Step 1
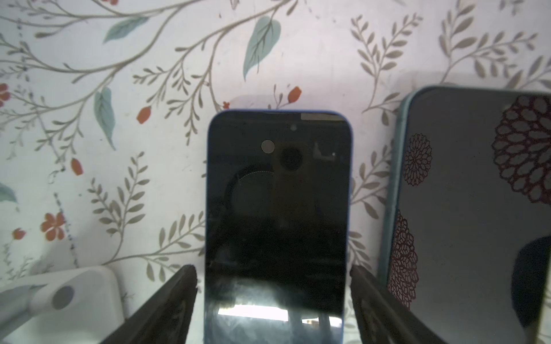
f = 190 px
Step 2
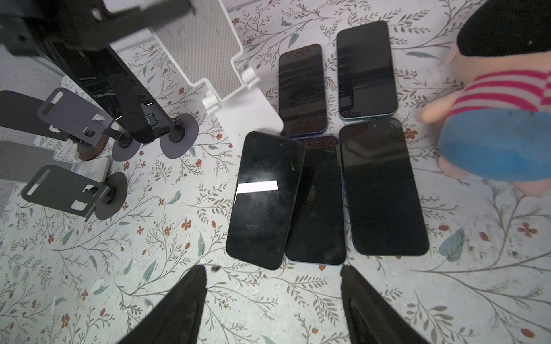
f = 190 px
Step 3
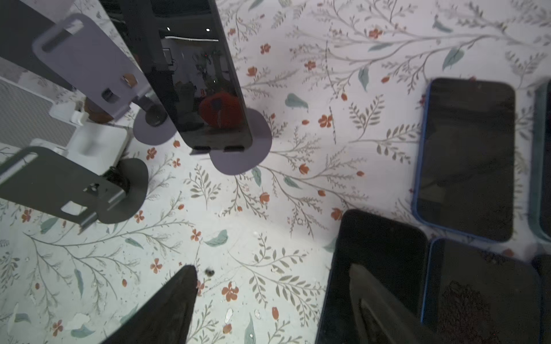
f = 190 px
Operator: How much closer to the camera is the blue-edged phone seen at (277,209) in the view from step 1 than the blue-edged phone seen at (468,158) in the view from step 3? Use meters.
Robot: 0.082 metres
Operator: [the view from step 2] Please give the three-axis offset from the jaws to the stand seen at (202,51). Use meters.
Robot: Left by 0.064 metres, then up by 0.097 metres, then forward by 0.145 metres
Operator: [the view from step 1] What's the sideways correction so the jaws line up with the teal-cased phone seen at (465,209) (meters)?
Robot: Right by 0.090 metres
